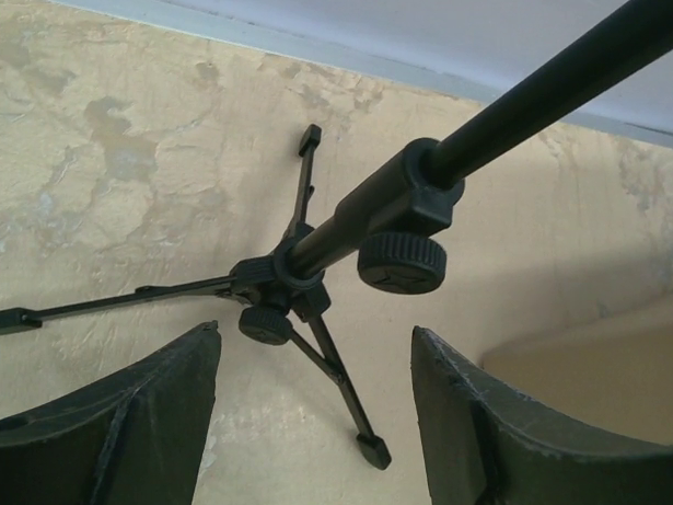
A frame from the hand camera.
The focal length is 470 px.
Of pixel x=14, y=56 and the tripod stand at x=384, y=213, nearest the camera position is the tripod stand at x=384, y=213.
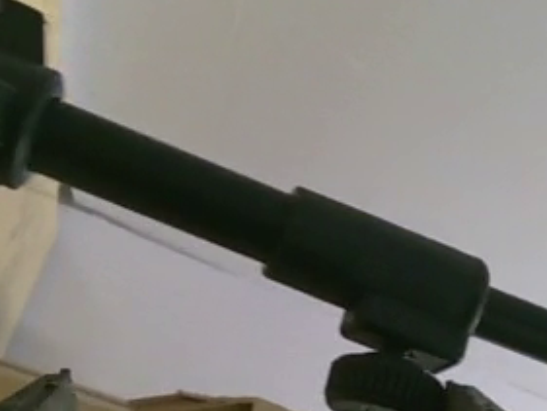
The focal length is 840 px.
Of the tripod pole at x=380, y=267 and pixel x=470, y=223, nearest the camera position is the tripod pole at x=380, y=267.
